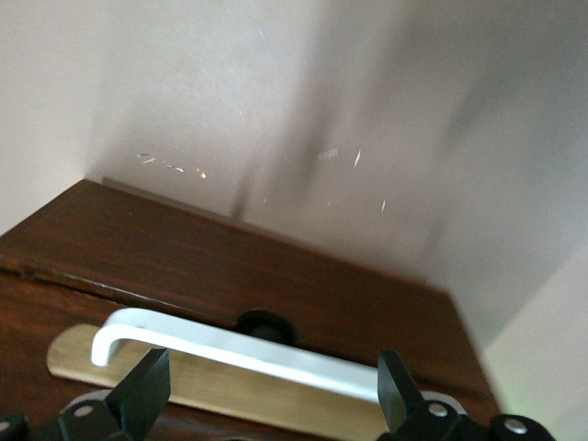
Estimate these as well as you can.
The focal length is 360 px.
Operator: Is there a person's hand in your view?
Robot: No, I don't see a person's hand.
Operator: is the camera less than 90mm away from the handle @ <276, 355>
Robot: No
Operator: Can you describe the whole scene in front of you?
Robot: A dark brown wooden piece of furniture stands against a pale wall that has scuffs and small chips. A white bar handle is attached over a tan strip on its front. The black fingers of my gripper reach in from the bottom of the view.
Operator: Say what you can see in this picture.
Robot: I see a dark brown wooden piece of furniture with a white handle on a light tan strip, next to a pale, marked wall.
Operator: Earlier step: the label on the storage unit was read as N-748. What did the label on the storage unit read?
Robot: The label read N-748.
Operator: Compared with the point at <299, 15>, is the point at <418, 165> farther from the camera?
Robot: Yes
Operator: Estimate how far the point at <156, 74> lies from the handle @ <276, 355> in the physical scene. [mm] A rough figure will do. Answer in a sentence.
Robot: The real-world distance between the handle @ <276, 355> and the point at <156, 74> is approximately 206mm.
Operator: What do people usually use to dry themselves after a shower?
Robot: A towel
